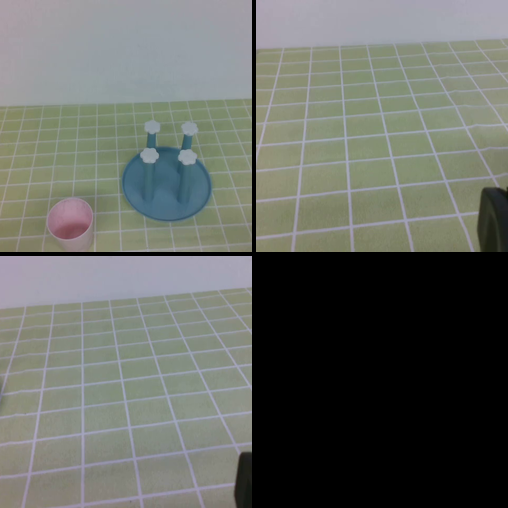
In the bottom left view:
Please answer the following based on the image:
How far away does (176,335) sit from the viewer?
18.54 inches

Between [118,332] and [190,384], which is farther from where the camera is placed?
[118,332]

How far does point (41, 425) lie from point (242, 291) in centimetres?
43.3

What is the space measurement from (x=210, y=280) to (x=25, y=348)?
34.1 cm

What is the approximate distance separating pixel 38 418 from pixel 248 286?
448 millimetres

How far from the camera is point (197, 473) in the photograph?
283mm

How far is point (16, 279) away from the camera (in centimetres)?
54.1

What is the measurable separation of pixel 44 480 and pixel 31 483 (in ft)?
0.04

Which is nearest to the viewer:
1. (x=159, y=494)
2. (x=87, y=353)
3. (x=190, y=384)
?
(x=159, y=494)

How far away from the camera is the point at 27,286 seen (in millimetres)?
550

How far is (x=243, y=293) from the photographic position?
56.4cm

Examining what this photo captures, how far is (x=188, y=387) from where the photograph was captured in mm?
376

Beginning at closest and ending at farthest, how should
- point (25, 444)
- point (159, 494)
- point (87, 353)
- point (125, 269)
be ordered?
point (159, 494) → point (25, 444) → point (87, 353) → point (125, 269)

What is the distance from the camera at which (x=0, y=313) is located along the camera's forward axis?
55.5cm

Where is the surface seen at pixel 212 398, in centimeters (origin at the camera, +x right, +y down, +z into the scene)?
(9.9, 1.9, 35.9)

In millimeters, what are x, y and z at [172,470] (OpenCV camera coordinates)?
(43, 81, 287)

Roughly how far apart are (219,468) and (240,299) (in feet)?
1.18

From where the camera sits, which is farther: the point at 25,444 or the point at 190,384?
the point at 190,384

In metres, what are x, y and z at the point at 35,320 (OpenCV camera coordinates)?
(-0.149, -0.101, 0.528)

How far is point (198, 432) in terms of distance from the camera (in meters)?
0.32

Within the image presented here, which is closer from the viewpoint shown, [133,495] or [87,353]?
[133,495]

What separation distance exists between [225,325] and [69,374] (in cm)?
24.6

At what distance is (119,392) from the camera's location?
0.38 metres
